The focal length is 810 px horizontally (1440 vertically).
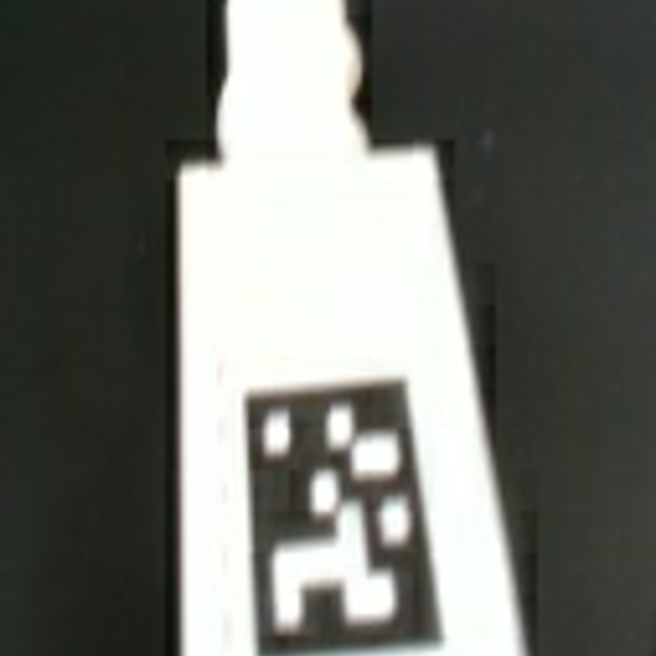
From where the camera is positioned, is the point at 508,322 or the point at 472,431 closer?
the point at 472,431

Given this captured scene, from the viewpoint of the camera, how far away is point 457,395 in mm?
99

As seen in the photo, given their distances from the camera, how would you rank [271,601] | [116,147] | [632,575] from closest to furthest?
[271,601]
[632,575]
[116,147]

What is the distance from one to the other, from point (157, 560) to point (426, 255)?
0.051 metres

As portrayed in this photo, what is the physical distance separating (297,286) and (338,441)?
0.014 m

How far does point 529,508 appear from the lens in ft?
0.439

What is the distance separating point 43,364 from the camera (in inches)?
5.43

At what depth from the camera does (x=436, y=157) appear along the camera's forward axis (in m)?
0.162

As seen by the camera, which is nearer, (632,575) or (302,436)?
(302,436)

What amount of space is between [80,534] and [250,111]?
46 millimetres

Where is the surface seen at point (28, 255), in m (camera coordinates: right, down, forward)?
(-0.055, -0.007, 0.147)

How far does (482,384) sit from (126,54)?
0.082m

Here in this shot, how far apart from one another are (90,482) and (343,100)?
0.176 feet

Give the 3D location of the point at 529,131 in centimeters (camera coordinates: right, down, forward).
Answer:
(4.0, -2.2, 16.6)

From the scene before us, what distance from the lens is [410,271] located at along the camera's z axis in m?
0.106

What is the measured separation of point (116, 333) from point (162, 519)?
24 mm

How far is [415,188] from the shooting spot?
0.111 m

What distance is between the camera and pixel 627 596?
0.424 feet

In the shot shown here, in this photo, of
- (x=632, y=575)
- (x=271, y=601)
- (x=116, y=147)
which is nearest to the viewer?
(x=271, y=601)

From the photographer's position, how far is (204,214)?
0.107 meters

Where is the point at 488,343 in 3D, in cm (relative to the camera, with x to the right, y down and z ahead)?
(2.8, 0.1, 14.6)

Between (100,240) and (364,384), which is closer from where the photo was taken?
(364,384)

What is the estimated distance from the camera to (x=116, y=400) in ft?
0.447
